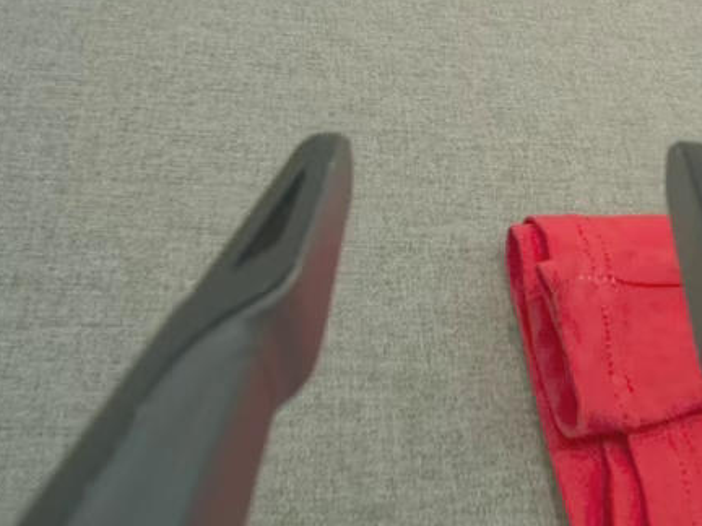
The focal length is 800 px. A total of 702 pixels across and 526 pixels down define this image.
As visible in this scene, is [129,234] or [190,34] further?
[190,34]

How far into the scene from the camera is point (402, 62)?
0.867ft

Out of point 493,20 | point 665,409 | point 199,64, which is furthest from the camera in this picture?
point 493,20

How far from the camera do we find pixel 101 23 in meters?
0.256

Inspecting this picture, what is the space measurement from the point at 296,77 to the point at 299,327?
17.9 cm

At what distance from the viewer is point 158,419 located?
7.3 centimetres

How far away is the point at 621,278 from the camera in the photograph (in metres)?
0.195

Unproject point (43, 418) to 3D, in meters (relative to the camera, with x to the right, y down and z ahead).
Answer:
(-0.064, 0.031, 0.186)

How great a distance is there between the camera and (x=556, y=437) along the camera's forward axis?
0.628 ft

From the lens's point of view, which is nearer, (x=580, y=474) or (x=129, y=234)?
(x=580, y=474)

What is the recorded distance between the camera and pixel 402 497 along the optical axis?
18.5 centimetres

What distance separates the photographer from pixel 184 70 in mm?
248

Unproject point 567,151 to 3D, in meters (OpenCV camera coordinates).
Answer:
(0.070, -0.035, 0.248)

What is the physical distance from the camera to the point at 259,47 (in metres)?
0.259

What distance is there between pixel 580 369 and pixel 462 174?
0.077 metres

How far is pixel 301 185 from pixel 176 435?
1.39 inches

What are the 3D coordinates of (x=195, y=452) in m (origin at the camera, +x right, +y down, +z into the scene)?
(-0.012, 0.015, 0.072)

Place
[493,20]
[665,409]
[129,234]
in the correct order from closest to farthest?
[665,409] < [129,234] < [493,20]

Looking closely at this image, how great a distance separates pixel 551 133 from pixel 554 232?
0.196 feet

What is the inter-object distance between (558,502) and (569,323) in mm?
40

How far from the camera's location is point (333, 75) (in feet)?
0.840

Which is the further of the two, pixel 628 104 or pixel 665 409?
pixel 628 104
